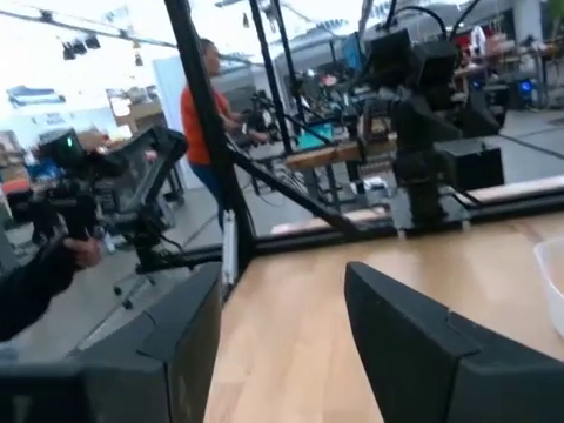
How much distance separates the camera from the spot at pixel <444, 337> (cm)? 6.7 cm
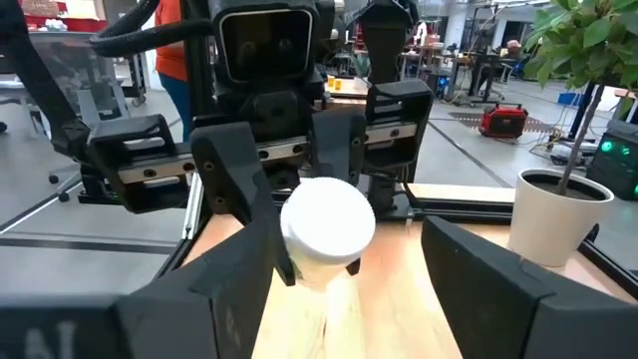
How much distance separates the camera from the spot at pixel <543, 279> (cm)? 6.7 cm
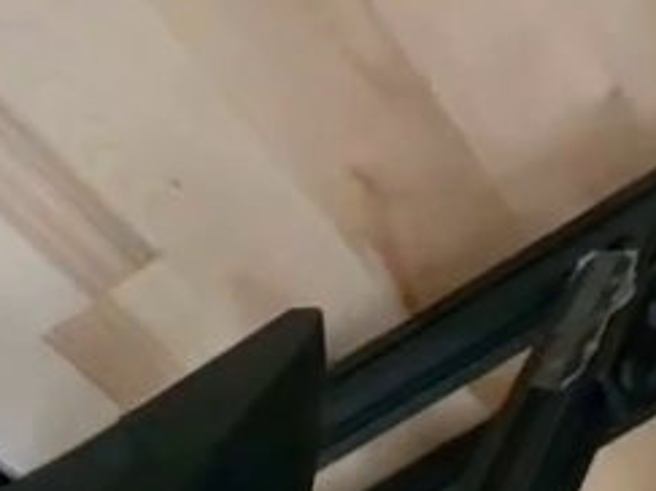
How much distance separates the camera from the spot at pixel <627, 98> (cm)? 24.5 cm
